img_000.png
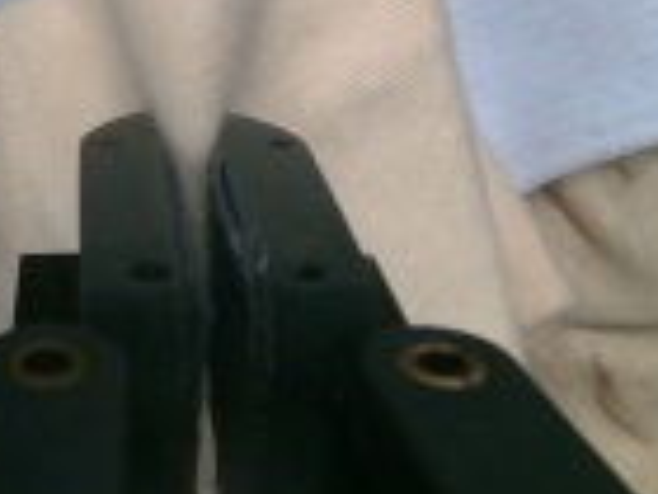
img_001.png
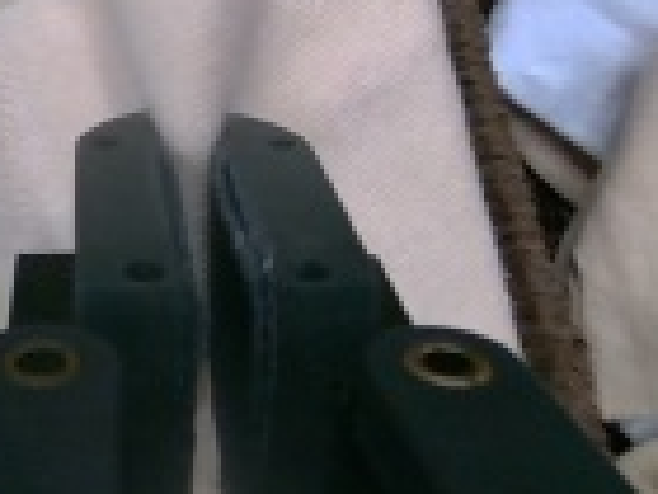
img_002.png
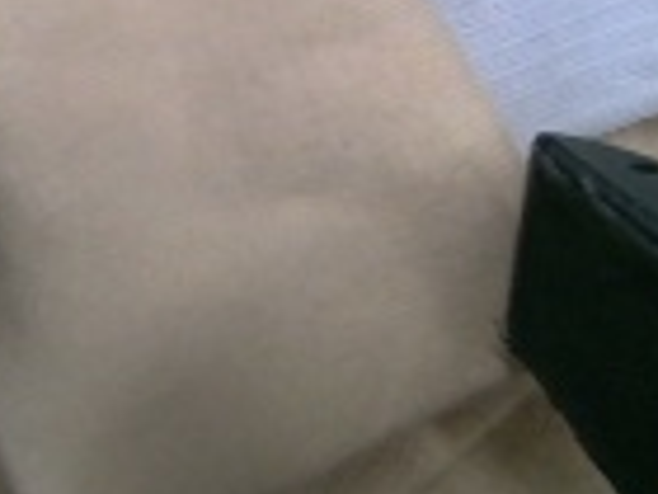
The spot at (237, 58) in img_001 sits 13 cm from the camera.
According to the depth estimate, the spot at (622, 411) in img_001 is 25 cm from the camera.
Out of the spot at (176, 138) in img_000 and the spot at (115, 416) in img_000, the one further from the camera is the spot at (176, 138) in img_000.
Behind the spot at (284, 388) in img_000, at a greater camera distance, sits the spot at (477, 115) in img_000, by 10 cm.
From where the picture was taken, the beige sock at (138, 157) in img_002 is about 10 cm away.
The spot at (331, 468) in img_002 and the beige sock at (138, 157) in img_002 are 4 cm apart.
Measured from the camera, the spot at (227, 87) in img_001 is 13 cm away.
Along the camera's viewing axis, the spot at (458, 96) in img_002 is 10 cm out.
